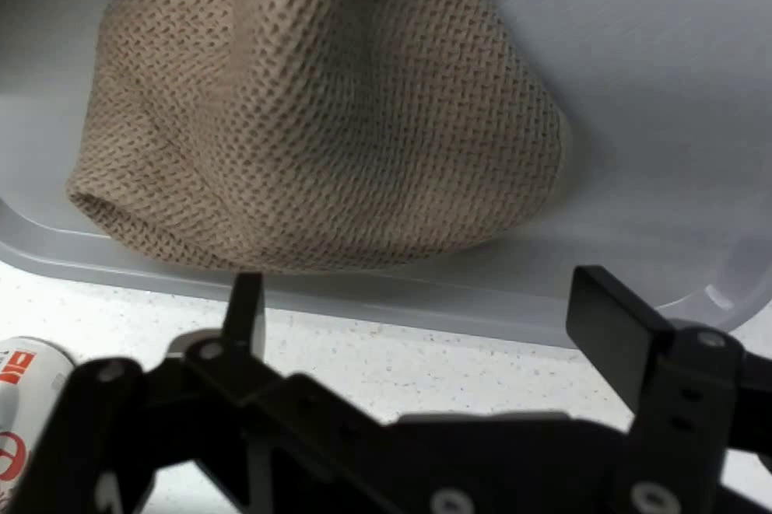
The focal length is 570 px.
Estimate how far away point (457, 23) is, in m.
0.211
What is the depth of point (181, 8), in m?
0.215
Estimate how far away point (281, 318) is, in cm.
32.4
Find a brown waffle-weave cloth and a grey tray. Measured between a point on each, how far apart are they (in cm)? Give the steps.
Brown waffle-weave cloth: pixel (324, 131), depth ≈ 18.8 cm
Grey tray: pixel (659, 34), depth ≈ 23.4 cm
Offset in the image plane ≈ 14.7 cm
Depth offset = 23.4 - 18.8 = 4.6 cm
Total distance = √(offset in the image plane² + depth offset²) = √(14.7² + 4.6²) = 15.4 cm
